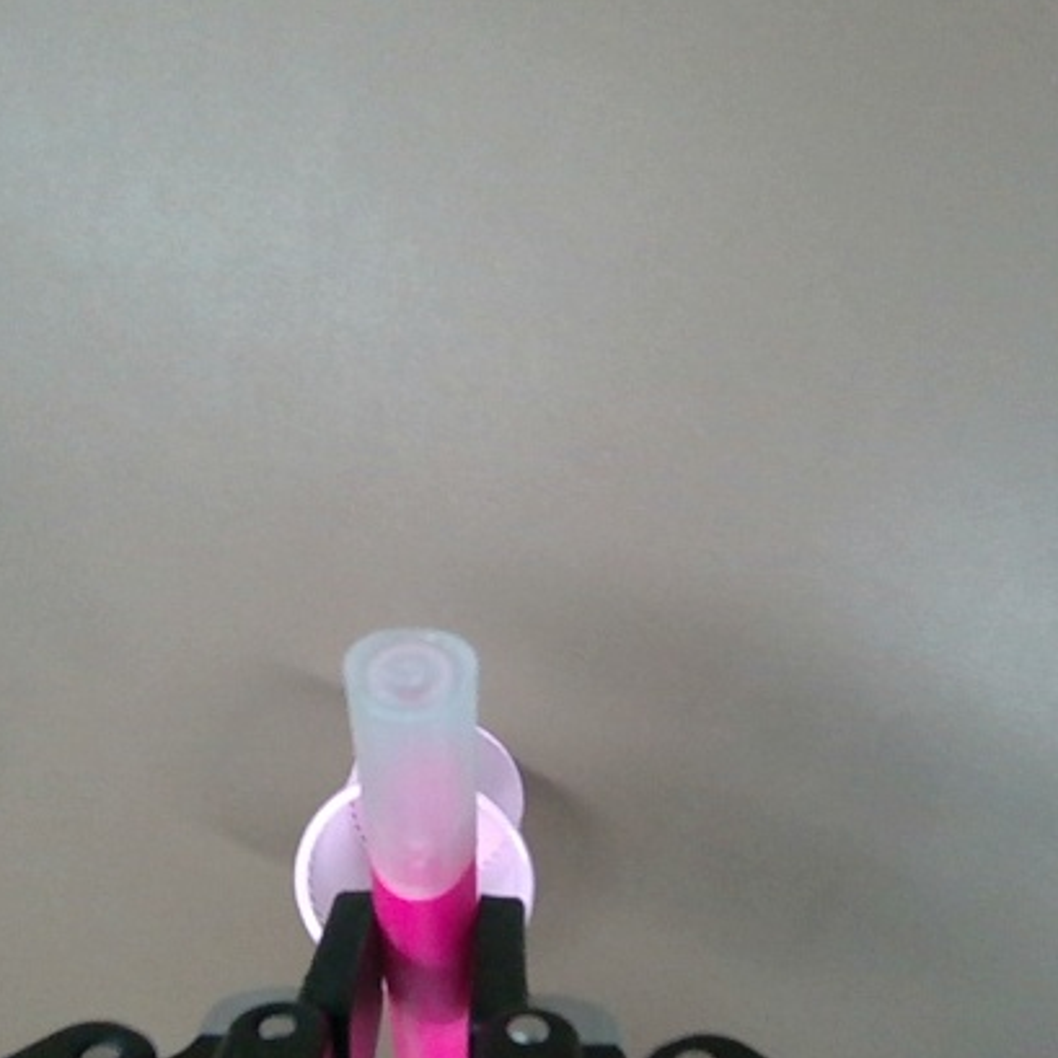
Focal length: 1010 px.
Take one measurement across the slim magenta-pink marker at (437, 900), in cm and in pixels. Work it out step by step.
True span ~ 1.5 cm
Opposite edges: (373, 900), (477, 900)
Span in the image = 477 - 373 = 104 px
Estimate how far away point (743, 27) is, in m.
0.414
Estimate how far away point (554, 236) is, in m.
0.430
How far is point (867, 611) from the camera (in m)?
0.452
